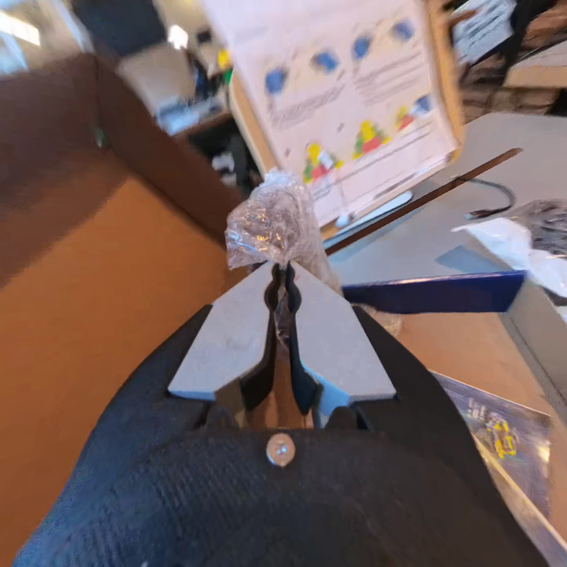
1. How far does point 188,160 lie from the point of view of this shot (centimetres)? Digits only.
19.2
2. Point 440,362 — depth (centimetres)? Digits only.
24.7
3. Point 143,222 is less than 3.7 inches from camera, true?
No
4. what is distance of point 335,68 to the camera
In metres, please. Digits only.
0.304
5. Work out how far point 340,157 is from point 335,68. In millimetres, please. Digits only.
105
